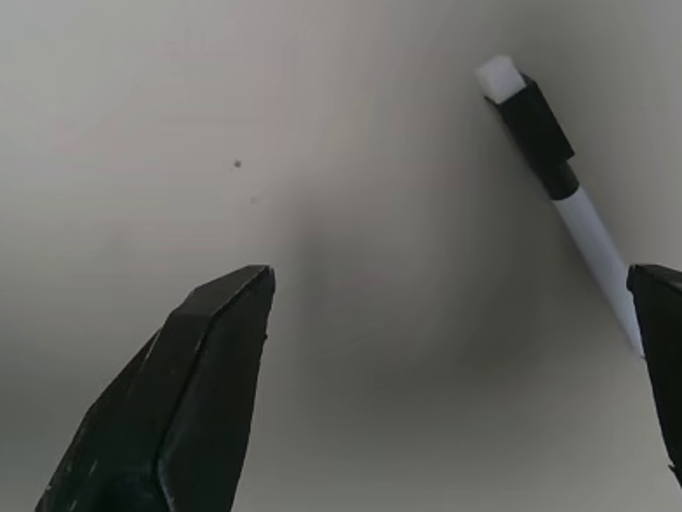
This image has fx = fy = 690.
The picture puts the spot at (199, 403) at a depth of 3.6 in.
The picture puts the pen at pixel (538, 145) at a depth of 7.1 in.
The picture puts the spot at (120, 110) at a depth of 6.5 in.
The picture puts the spot at (180, 206) at a depth of 7.0 in.
